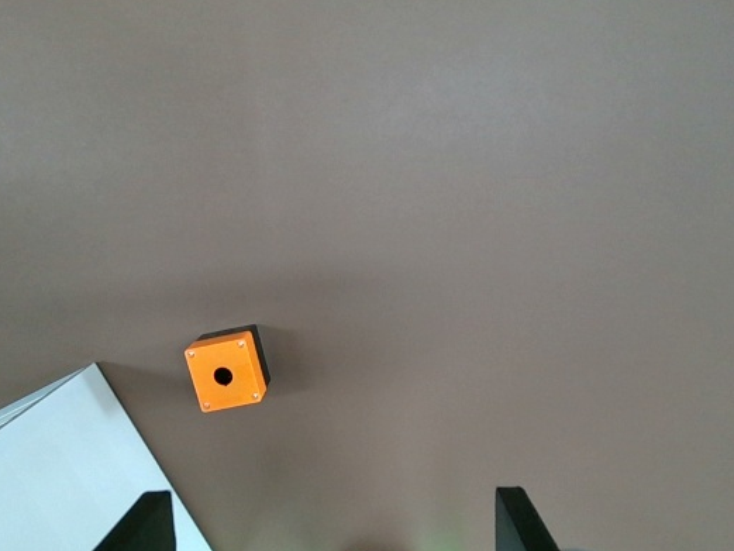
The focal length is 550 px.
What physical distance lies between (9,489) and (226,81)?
0.456 metres

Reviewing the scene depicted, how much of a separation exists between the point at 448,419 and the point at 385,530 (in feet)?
0.592

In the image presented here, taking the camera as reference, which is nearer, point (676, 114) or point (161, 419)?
point (676, 114)

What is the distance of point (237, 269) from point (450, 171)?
0.275m

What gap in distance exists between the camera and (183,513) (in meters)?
0.700

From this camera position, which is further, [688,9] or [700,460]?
[700,460]

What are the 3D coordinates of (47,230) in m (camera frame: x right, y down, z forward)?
(-0.380, -0.053, 0.649)

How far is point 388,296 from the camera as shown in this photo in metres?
0.657

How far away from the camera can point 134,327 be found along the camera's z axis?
2.192 ft

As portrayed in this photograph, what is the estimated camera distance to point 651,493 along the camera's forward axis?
0.698 m

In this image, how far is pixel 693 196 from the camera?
2.064ft

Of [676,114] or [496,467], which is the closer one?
[676,114]

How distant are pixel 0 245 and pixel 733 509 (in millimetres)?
988

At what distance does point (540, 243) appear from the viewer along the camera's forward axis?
0.642m

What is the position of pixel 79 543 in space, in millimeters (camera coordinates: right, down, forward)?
(-275, 256, 508)

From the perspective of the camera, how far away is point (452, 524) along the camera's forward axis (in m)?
0.711

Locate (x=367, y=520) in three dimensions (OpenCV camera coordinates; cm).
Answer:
(0.0, 32.7, 71.2)

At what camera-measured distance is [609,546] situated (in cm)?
71.3

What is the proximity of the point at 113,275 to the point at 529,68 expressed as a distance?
0.538 m

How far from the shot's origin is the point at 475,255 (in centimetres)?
64.6

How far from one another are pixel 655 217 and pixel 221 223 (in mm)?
508
